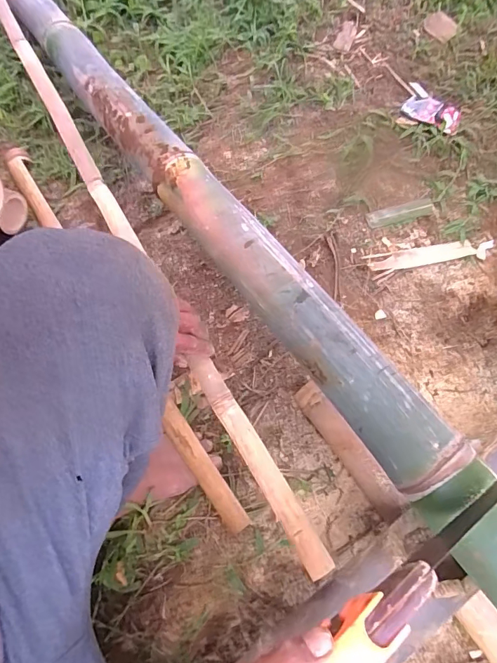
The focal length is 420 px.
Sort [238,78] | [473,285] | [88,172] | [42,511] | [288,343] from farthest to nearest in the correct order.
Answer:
[238,78] → [473,285] → [88,172] → [288,343] → [42,511]

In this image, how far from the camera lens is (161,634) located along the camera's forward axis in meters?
0.510

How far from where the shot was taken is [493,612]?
475 millimetres

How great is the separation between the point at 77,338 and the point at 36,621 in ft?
0.687

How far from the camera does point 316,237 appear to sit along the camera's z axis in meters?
0.780

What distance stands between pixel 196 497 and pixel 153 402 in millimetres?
339

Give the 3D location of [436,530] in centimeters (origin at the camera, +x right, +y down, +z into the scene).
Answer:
(17.4, 18.4, 38.8)

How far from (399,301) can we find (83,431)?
2.015 feet

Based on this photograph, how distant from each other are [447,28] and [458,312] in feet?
2.858

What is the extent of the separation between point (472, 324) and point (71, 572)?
69.4 centimetres

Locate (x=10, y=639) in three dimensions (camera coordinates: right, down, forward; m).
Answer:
(-0.156, 0.202, 0.277)

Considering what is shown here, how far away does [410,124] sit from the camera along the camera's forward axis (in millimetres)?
928

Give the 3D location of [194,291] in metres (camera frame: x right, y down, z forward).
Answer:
(-0.096, -0.070, 0.745)

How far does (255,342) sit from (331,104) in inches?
24.12

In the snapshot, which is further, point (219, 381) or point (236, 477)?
point (236, 477)

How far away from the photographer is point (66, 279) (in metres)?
0.239

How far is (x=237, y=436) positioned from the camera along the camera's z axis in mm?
492

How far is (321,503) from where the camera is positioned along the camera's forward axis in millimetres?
586

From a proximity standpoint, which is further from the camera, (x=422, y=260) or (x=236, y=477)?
(x=422, y=260)

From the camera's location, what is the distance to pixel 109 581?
1.697 feet

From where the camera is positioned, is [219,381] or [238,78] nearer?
[219,381]

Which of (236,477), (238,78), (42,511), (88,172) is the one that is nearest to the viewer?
(42,511)

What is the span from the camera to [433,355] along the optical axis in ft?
2.312
